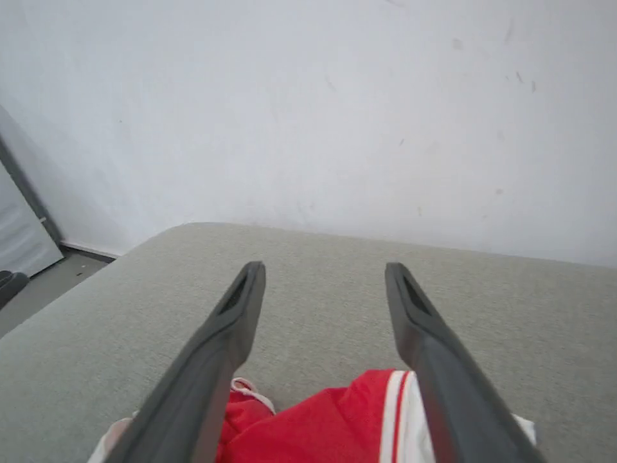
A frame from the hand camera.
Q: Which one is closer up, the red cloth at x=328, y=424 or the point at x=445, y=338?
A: point at x=445, y=338
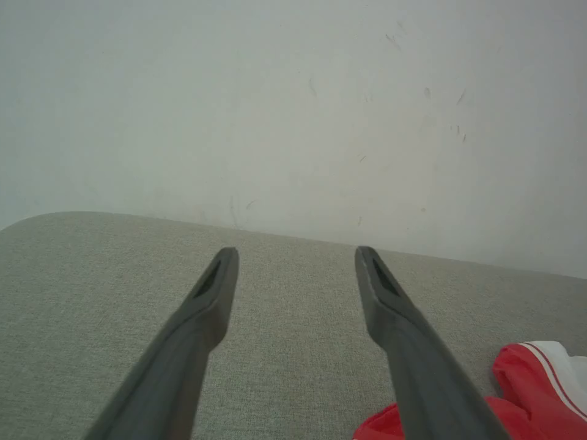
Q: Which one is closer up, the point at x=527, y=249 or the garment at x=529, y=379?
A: garment at x=529, y=379
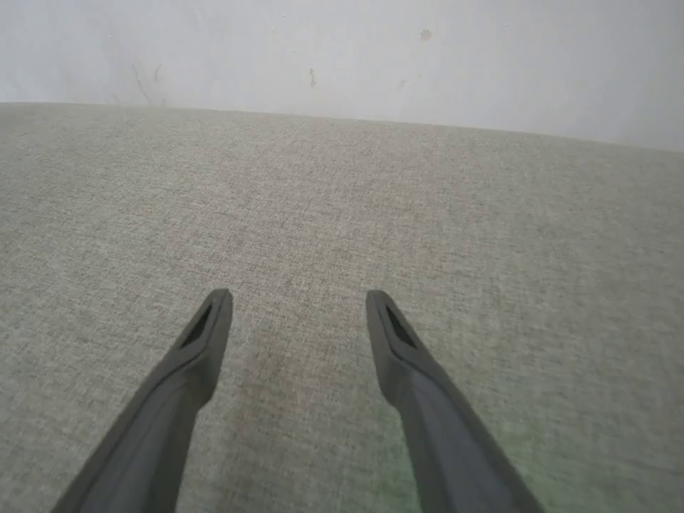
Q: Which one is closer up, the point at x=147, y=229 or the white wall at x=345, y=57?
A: point at x=147, y=229
